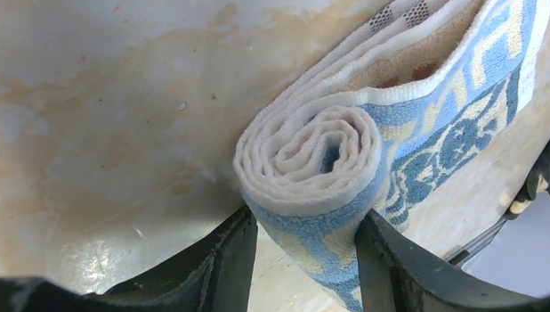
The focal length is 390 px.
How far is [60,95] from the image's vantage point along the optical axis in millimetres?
84

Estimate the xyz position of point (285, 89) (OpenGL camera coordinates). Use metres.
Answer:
(0.004, 0.021, -0.125)

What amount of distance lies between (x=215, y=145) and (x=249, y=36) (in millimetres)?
35

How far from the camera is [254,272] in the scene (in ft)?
0.603

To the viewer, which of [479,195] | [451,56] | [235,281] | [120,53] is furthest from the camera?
[479,195]

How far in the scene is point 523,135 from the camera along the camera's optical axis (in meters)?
0.411

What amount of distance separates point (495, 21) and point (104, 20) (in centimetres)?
14.2

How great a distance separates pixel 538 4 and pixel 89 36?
17.6cm

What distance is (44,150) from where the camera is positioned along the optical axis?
8.9 cm

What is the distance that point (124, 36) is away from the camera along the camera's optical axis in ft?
0.281

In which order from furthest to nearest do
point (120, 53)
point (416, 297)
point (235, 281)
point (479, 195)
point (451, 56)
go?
point (479, 195) > point (451, 56) > point (235, 281) > point (120, 53) > point (416, 297)

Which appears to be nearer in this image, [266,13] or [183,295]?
[183,295]

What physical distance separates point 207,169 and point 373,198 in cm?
5.3

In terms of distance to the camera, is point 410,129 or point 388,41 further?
point 410,129

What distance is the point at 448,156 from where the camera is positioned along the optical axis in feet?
0.664

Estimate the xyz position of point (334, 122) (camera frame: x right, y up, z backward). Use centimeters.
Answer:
(1.8, 1.0, -11.6)

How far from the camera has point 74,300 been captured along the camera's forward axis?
0.133 ft

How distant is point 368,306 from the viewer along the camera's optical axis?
0.110 metres

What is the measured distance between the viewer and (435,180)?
0.212m

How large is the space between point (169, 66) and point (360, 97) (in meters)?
0.059

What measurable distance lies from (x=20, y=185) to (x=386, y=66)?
109mm

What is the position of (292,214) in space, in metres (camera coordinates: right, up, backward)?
(0.005, -0.017, -0.111)

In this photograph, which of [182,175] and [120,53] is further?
[182,175]
